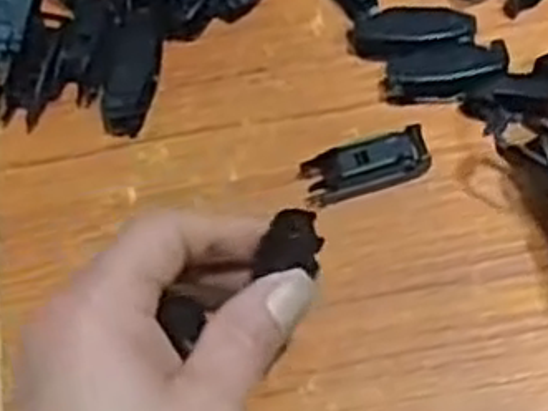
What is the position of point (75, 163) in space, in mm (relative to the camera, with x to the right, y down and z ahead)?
(-78, -16, 431)

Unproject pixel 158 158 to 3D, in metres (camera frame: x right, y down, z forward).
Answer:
(-0.046, -0.018, 0.430)

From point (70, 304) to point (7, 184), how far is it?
0.423 feet

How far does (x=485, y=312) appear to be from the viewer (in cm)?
39.0

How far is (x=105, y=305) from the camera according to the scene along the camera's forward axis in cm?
31.8

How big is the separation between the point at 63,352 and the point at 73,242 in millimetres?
112

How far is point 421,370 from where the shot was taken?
383mm

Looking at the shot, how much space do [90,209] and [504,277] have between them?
16.2 centimetres

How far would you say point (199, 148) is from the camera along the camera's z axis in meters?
0.432

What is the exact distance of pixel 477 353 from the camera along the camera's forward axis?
383 millimetres

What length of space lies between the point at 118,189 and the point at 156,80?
5.1cm

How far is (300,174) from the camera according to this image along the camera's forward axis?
41.6cm

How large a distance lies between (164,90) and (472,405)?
0.179 meters

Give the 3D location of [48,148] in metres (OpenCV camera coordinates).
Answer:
(-0.089, -0.022, 0.434)

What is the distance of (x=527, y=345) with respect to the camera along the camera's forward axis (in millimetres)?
382

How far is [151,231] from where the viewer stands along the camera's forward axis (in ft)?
1.098

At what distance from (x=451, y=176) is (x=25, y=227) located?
0.545 ft

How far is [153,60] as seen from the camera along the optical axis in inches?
17.19
